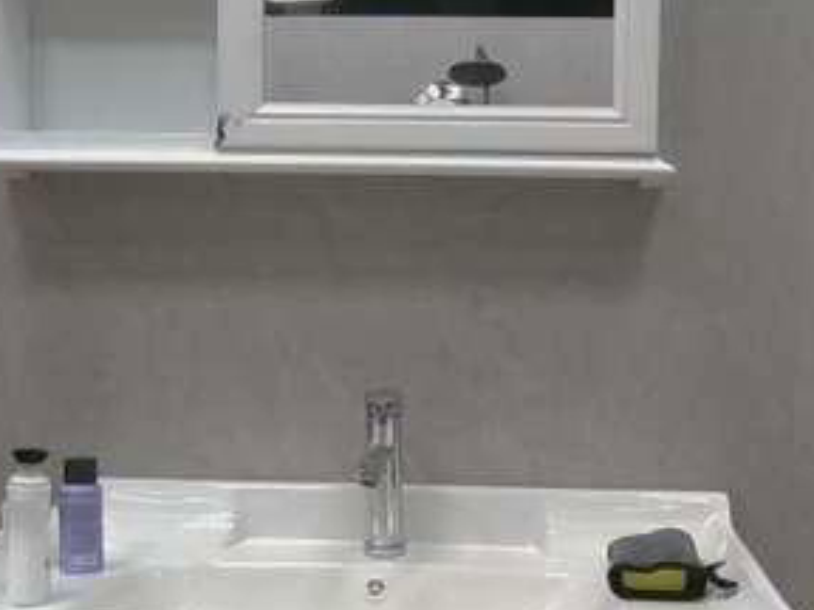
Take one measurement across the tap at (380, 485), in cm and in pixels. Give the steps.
True size ≈ 19.3 cm
Opposite edges: (379, 391), (382, 557)
Size in pixels = √((382 − 379)² + (557 − 391)²) = 166 px
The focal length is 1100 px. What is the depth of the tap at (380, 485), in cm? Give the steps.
Distance from the camera = focal length × true size / size in pixels = 1100 × 19.3 / 166 = 127.9 cm
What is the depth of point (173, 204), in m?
1.31
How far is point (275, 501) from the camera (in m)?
1.31
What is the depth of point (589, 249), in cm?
130.0
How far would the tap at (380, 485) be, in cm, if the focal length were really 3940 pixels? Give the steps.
Distance from the camera = focal length × true size / size in pixels = 3940 × 19.3 / 166 = 458.1 cm
